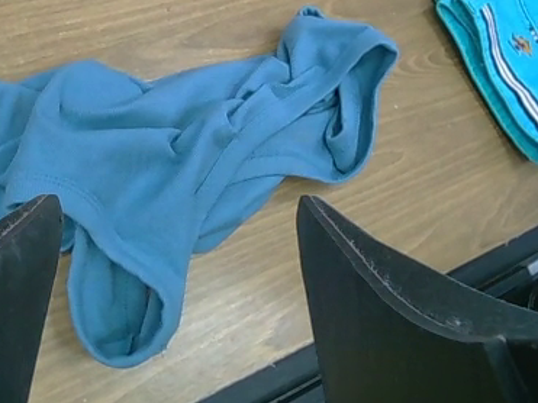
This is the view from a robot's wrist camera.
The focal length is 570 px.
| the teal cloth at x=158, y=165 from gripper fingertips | 23 cm |
